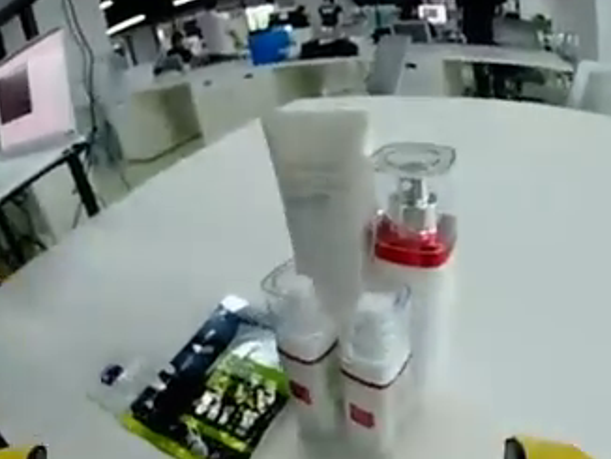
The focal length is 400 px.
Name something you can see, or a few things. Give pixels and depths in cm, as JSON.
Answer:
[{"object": "tall white tube", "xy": [319, 195], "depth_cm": 20.2}, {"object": "red collar", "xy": [413, 263], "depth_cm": 18.3}]

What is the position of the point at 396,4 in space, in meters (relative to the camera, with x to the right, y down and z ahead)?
(1.230, -2.985, 4.563)

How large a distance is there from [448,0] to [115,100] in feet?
13.27

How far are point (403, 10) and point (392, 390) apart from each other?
538.8cm

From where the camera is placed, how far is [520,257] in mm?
369

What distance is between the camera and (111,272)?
18.49 inches

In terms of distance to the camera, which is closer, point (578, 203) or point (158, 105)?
point (578, 203)

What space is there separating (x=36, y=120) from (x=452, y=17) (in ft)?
16.27

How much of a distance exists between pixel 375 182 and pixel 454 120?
0.73 m

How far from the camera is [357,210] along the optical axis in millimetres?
197

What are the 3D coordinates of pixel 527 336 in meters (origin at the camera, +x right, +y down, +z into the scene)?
(0.181, 0.080, 0.277)

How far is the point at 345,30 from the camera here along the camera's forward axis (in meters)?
5.04

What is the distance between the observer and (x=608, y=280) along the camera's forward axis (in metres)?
0.31

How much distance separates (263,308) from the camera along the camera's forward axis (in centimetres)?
36.1

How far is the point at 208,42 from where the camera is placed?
4.41 m

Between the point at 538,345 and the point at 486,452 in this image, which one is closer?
the point at 486,452

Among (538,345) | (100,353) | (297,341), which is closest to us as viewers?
(297,341)

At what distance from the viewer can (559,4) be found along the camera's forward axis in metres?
3.49
